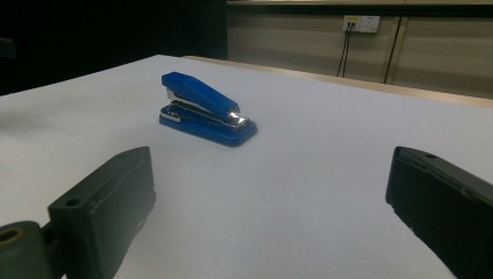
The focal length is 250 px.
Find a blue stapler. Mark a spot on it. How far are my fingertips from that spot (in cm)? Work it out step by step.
Where the fingertips would meet: at (266, 153), depth ≈ 11.2 cm
Blue stapler: at (200, 113), depth ≈ 30.6 cm
Forward = object depth - fingertip depth = 30.6 - 11.2 = 19.4 cm
Right of the fingertips ≈ -6.4 cm
Down from the fingertips ≈ -3.8 cm
Straight-line distance = sqrt(forward^2 + right^2 + down^2) = sqrt(19.4^2 + (-6.4)^2 + (-3.8)^2) = 20.8 cm
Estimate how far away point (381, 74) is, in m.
1.351
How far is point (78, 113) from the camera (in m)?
0.381
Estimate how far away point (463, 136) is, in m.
0.270
